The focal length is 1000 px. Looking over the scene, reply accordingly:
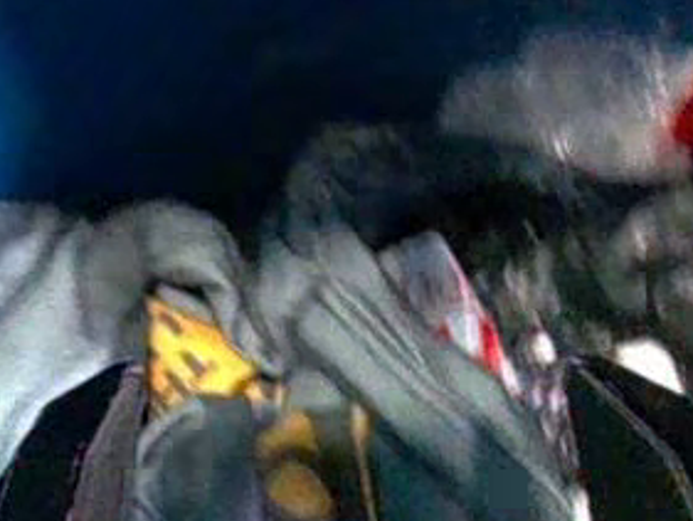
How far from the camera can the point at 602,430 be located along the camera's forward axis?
10.5 centimetres

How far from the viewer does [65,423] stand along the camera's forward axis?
90mm

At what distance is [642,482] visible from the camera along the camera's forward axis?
0.095 m

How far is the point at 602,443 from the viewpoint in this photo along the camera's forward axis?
105 mm
